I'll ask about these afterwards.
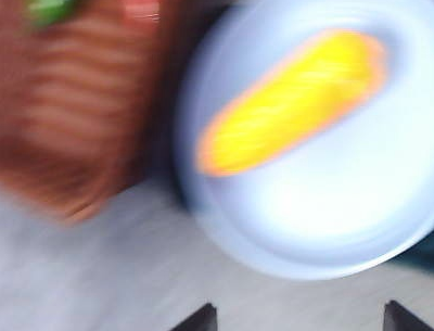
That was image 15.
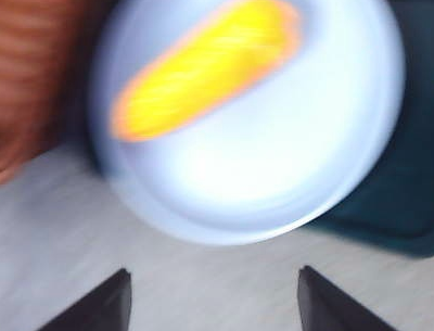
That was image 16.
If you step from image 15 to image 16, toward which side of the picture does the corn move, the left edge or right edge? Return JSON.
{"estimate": "left edge"}
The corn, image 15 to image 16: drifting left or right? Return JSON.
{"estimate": "left"}
